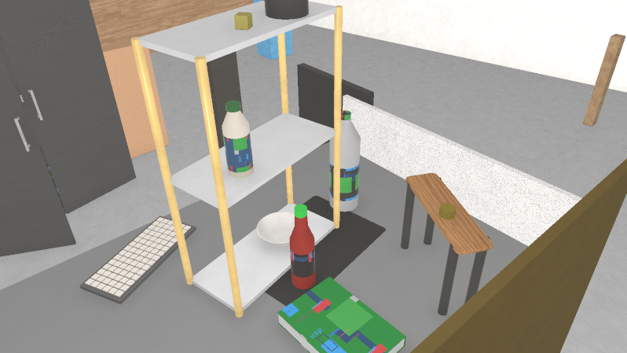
Looking at the surface at (x=53, y=113) and the block located at (x=243, y=20), the one further back is the surface at (x=53, y=113).
In camera coordinates, the bottle located at (x=302, y=251) has a depth of 112 centimeters.
The distance between the lens and the cap located at (x=447, y=211) is 106 centimeters.
